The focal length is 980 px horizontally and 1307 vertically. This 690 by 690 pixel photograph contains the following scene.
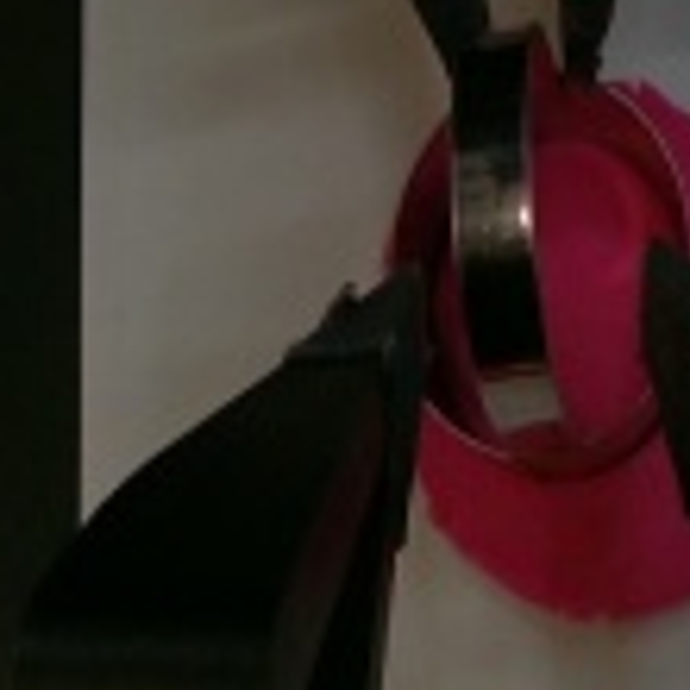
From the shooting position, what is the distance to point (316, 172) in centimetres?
24.8

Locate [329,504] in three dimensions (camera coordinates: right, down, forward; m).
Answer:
(-0.001, 0.010, 0.090)

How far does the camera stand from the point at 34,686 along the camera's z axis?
3.03 inches

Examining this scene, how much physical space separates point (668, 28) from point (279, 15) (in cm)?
10.2

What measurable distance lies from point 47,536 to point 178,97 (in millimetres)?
89

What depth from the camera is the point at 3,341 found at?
0.895ft

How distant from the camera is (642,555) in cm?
18.7

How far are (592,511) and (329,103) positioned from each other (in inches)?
4.24

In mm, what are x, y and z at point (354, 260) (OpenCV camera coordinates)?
(3, -16, 240)

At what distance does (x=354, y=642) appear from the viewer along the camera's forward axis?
0.376ft

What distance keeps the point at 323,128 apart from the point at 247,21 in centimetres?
3.4

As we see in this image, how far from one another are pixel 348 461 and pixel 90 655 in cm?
2.9

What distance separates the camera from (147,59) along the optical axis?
27.3 centimetres

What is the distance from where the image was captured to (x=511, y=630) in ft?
0.695

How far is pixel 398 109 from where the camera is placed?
0.799 feet

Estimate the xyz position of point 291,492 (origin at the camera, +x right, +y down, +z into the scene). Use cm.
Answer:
(-0.4, 0.9, 8.9)

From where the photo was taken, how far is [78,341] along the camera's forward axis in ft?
0.867
